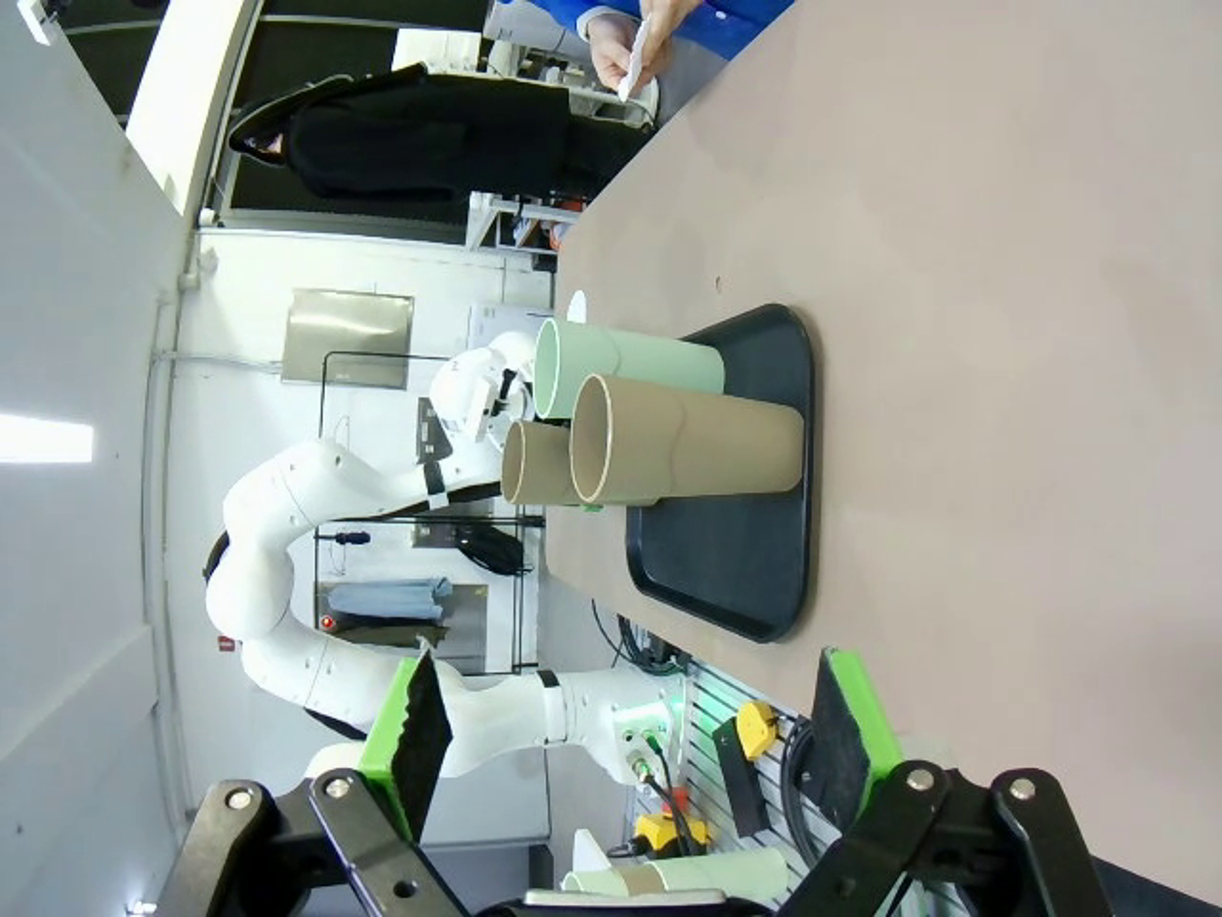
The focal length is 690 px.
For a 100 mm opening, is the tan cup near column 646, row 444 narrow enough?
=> Yep
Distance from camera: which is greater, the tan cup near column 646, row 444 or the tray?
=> The tray
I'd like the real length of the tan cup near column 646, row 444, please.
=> About 168 mm
